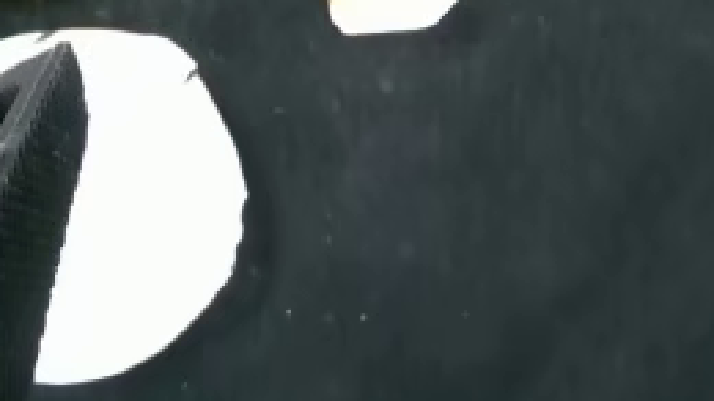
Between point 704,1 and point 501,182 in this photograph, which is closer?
point 501,182

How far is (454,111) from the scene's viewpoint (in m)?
0.326

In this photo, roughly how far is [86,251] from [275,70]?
0.093 meters

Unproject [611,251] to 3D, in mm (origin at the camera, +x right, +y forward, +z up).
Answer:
(93, 330, -18)

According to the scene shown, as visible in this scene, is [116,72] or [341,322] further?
[341,322]

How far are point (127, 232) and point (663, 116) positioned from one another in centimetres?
21.1

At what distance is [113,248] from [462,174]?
0.413ft

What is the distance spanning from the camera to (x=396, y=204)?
0.312 metres

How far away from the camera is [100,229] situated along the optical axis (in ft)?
0.865

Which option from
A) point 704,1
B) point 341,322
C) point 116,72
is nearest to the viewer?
point 116,72

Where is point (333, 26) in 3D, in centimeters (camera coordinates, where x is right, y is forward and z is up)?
(-0.9, 32.1, 6.4)

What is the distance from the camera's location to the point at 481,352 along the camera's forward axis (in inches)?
12.11

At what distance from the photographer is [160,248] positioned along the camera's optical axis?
26.6cm

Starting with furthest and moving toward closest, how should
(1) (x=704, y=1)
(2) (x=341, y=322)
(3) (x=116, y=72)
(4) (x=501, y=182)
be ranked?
(1) (x=704, y=1) > (4) (x=501, y=182) > (2) (x=341, y=322) > (3) (x=116, y=72)

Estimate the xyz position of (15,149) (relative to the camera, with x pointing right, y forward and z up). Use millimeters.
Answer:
(-38, 98, 6)

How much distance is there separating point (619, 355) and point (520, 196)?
0.212 ft

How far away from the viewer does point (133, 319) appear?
0.268 m

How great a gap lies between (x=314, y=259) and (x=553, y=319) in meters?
0.087

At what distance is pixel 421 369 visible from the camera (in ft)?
0.986

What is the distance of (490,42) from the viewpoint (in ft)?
1.105

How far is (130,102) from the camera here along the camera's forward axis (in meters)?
0.265

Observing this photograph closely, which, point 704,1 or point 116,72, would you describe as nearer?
point 116,72

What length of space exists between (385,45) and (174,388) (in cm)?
14.0
